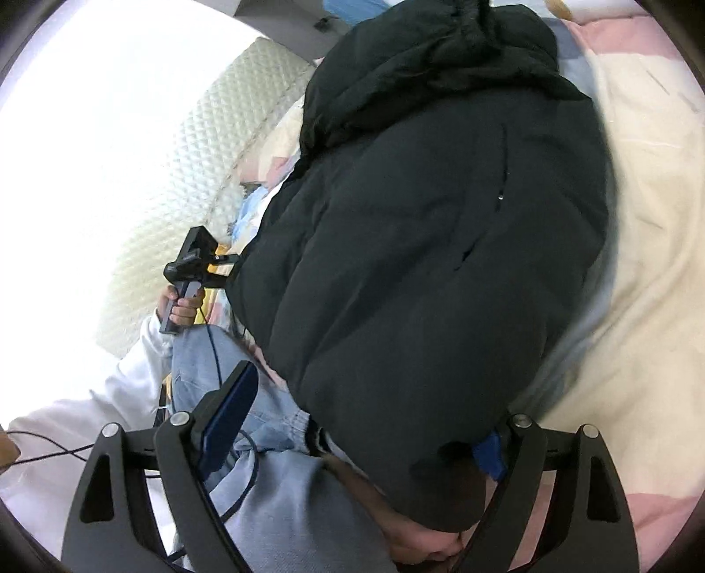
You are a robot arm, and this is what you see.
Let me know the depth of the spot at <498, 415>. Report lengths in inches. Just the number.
3
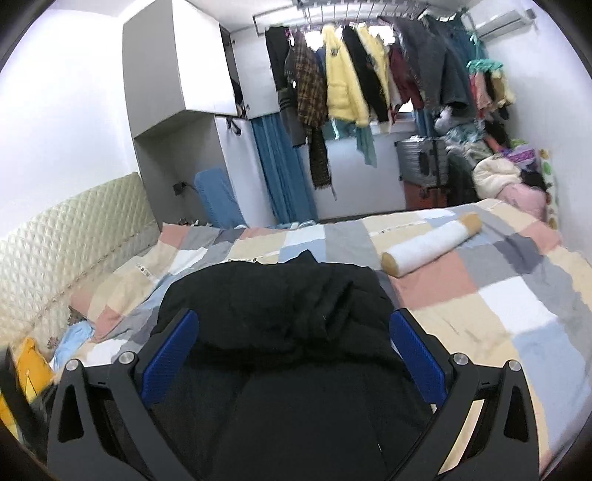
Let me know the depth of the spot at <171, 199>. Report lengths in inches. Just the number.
58
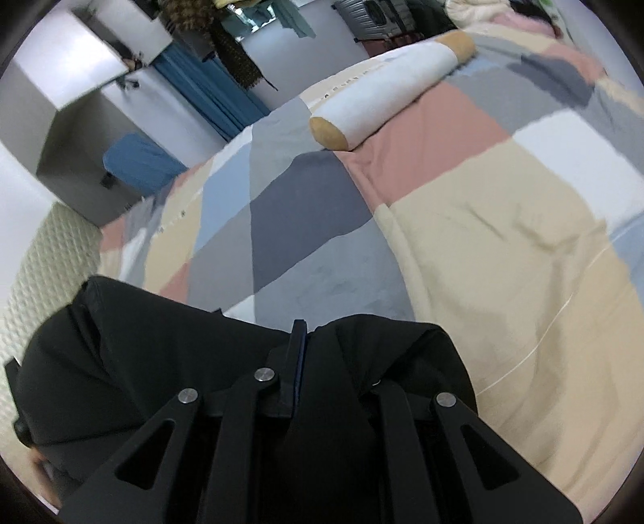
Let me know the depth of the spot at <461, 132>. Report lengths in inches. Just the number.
9
